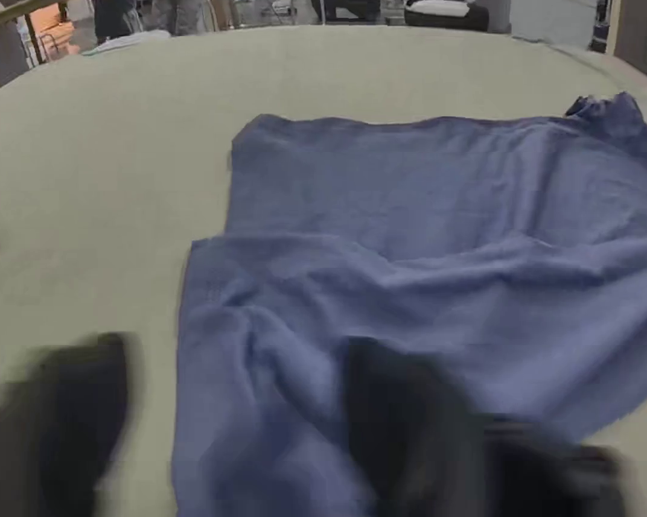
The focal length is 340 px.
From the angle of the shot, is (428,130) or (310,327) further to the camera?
(428,130)

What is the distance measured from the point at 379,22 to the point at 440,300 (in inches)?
143.73

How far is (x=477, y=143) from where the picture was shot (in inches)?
12.69

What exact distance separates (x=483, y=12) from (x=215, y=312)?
3.076 metres

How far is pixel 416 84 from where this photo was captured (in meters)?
0.460

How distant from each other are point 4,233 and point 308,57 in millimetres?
546

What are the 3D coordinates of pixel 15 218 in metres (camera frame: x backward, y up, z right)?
(-0.234, 0.026, -0.289)

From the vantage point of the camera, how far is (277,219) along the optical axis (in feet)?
0.809

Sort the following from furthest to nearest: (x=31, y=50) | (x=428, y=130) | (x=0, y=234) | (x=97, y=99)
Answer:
(x=31, y=50)
(x=97, y=99)
(x=428, y=130)
(x=0, y=234)

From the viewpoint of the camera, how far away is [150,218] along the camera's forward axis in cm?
24.8

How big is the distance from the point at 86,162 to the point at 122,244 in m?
0.161

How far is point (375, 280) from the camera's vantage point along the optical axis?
0.665 feet

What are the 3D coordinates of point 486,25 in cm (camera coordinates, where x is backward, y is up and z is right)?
(-219.9, 174.4, 145.2)

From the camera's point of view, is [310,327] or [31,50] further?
[31,50]

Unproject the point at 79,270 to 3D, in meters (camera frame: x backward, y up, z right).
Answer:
(-0.205, -0.016, -0.172)

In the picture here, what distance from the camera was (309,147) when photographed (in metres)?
0.306

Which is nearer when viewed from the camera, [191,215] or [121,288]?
[121,288]

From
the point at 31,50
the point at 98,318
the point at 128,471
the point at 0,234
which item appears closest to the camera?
the point at 128,471

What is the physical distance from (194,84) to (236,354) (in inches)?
18.02

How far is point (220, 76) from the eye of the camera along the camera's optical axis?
47.7cm

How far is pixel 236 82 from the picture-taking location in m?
0.453

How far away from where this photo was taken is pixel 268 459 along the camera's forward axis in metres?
0.142

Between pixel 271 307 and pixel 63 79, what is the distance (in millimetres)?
784
